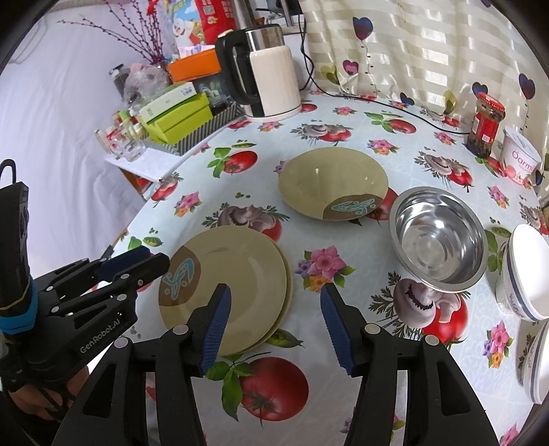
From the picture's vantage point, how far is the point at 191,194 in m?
0.347

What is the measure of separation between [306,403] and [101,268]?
21.6 cm

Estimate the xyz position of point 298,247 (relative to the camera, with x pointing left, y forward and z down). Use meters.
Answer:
(-0.028, 0.241, 0.016)

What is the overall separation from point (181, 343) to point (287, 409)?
5.92 inches

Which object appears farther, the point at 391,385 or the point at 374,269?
the point at 374,269

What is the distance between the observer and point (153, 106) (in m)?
0.379

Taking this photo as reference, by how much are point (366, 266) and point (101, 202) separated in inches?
46.81

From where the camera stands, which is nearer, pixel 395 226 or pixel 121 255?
pixel 121 255

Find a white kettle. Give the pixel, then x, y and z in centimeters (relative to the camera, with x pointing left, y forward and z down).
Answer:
(270, 74), at (0.6, 35.5, -33.4)

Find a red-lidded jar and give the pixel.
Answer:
(486, 125)

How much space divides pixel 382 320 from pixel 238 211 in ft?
0.753

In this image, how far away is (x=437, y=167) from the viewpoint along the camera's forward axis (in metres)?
0.263

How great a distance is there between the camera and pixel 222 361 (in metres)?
0.183

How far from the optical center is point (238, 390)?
162 mm

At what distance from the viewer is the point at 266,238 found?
0.234m

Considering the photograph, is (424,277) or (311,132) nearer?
(424,277)

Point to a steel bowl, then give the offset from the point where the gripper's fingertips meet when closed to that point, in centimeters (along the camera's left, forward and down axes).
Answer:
[440,237], offset (-20.1, 7.0, -3.2)

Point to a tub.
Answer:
(520, 157)

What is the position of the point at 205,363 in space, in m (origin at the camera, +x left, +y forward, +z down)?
(0.025, 0.065, 0.048)

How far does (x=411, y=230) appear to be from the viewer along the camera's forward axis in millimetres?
217

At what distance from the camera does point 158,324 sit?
220mm
